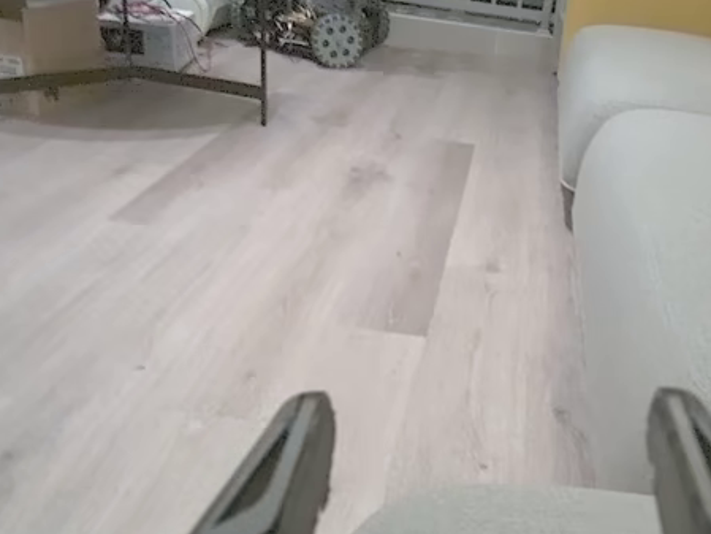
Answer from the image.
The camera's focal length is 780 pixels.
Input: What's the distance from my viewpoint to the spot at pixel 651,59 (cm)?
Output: roughly 204.6 cm
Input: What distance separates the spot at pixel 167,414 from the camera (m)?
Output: roughly 1.211 m
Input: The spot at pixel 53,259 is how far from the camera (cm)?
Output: roughly 164.5 cm
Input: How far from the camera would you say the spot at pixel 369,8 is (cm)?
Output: roughly 351.7 cm
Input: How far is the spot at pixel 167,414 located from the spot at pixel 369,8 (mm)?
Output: roughly 2687 mm
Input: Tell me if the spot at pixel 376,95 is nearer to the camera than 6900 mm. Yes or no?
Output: yes
